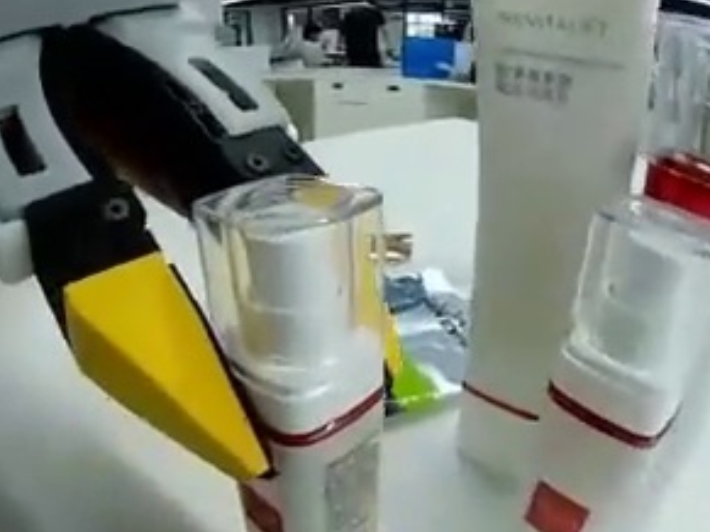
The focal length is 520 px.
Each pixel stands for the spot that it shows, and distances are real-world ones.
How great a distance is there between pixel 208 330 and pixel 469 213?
1.392 ft

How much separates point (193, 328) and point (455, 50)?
9.924ft

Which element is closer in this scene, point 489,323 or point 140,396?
point 140,396

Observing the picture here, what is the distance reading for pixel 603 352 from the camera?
9.5 cm

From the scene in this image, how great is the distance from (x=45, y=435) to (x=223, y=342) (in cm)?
17.5

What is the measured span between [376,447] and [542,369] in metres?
0.080

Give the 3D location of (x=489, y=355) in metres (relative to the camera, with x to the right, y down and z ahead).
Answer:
(0.048, 0.030, 0.176)

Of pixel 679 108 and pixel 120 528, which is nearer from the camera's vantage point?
pixel 679 108

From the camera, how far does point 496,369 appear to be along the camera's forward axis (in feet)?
0.574

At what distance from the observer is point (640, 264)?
0.088 metres

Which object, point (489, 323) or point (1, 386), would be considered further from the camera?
point (1, 386)

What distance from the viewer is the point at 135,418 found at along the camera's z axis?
21.7 cm

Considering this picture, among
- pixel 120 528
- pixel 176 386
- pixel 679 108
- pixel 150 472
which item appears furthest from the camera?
pixel 150 472

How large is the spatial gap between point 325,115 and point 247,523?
3.157m

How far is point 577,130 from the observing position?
0.136 m

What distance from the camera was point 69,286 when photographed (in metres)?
0.083

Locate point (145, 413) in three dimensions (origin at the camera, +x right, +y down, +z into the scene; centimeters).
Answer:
(-3.9, 2.7, 8.8)

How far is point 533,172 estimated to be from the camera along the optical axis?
0.485 ft

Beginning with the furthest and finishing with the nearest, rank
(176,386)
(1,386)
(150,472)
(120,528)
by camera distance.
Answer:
(1,386) > (150,472) > (120,528) > (176,386)

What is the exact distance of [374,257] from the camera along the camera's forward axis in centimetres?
9.4

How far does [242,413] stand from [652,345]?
0.079 meters

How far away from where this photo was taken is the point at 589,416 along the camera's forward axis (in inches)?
3.78

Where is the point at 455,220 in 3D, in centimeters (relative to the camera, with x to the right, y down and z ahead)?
(9.1, -4.3, 46.9)
